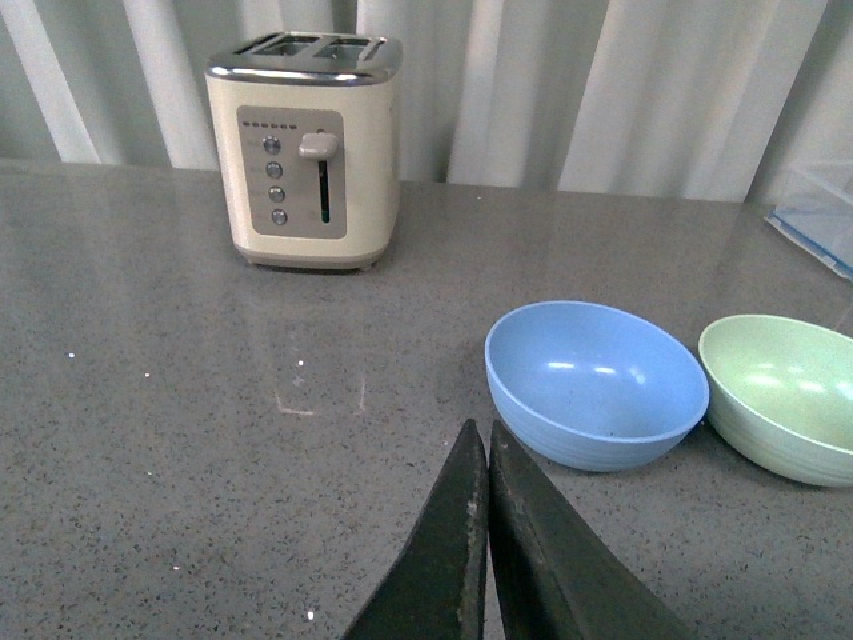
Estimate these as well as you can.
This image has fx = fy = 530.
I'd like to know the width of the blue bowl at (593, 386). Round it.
around 0.13m
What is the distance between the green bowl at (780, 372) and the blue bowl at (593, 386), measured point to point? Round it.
around 0.14m
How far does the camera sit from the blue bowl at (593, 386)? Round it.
around 0.37m
